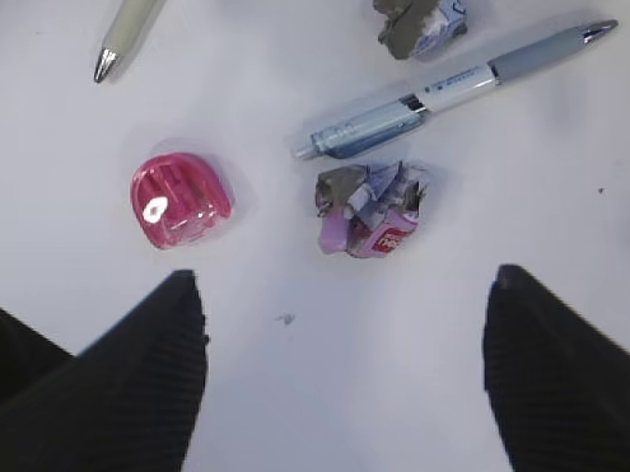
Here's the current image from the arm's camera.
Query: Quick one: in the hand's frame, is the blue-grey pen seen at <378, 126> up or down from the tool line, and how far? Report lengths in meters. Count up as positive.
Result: -0.028
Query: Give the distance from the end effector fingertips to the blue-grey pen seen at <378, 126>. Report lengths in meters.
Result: 0.156
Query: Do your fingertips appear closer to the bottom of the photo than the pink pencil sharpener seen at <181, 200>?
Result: yes
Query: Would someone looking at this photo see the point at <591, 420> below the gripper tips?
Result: yes
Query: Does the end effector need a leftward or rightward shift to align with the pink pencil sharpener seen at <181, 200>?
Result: left
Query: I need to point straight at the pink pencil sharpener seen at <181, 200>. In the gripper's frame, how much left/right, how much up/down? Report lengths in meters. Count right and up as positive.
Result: [-0.066, -0.057]
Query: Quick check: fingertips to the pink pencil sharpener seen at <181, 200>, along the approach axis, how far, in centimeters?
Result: 14.1
